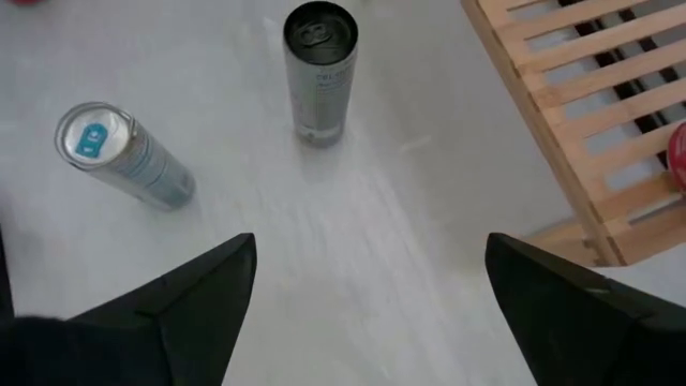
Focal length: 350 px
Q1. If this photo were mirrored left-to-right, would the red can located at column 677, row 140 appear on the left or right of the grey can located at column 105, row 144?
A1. Left.

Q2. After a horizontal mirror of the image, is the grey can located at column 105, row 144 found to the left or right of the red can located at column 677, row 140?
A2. Right.

